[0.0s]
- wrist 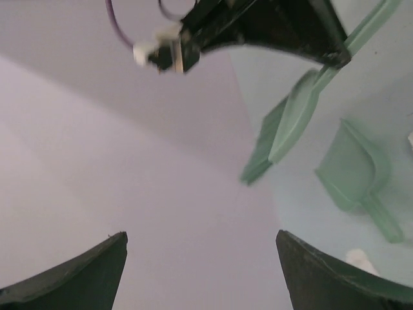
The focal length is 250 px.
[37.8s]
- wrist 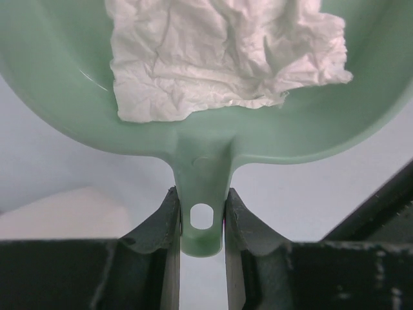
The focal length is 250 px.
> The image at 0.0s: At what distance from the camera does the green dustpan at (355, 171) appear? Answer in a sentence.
The picture puts the green dustpan at (355, 171) at a depth of 458 millimeters.
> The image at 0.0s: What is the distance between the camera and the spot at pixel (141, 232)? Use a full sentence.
The distance between the camera and the spot at pixel (141, 232) comes out to 643 millimeters.
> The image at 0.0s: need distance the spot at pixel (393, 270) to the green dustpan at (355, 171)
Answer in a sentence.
The 3D distance between the spot at pixel (393, 270) and the green dustpan at (355, 171) comes to 179 millimeters.
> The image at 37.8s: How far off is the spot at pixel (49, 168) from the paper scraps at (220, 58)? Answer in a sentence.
The estimated distance from the spot at pixel (49, 168) to the paper scraps at (220, 58) is 405 millimeters.
